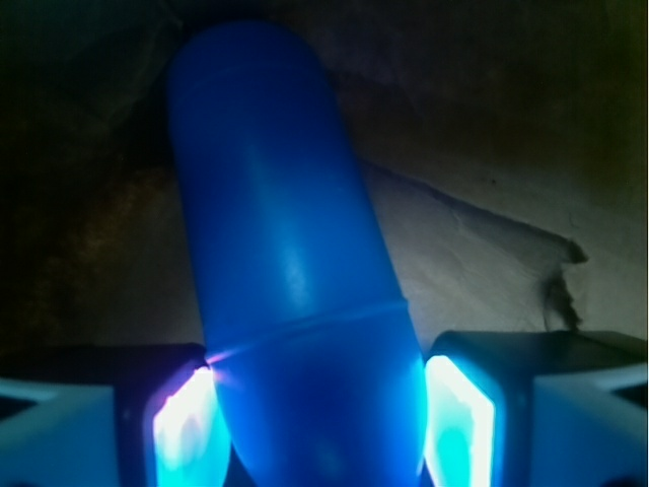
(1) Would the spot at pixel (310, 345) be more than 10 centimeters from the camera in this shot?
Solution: Nope.
